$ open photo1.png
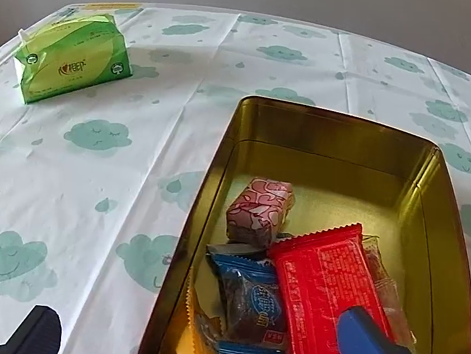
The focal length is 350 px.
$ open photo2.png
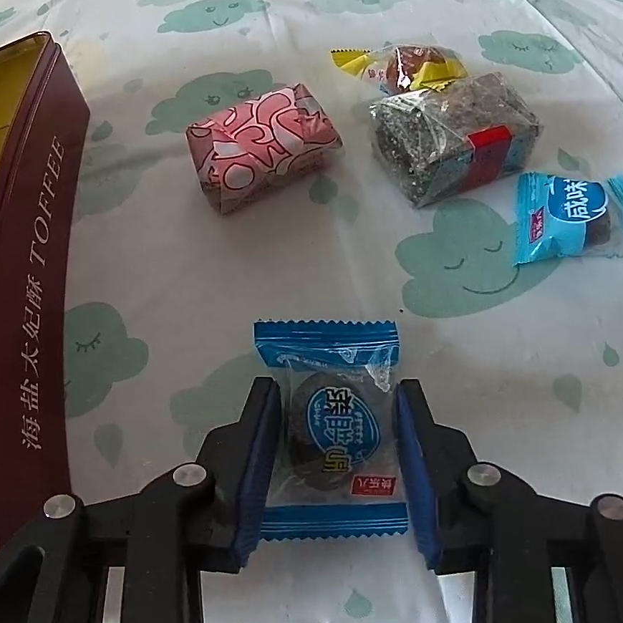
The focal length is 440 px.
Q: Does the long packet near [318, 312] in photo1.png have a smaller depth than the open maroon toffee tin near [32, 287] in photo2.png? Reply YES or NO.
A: NO
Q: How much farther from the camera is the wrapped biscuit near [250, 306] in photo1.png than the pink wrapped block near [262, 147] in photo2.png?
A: 0.027m
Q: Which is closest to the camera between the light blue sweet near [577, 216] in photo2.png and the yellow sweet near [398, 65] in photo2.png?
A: the light blue sweet
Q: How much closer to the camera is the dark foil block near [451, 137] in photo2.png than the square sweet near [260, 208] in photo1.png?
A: 0.071m
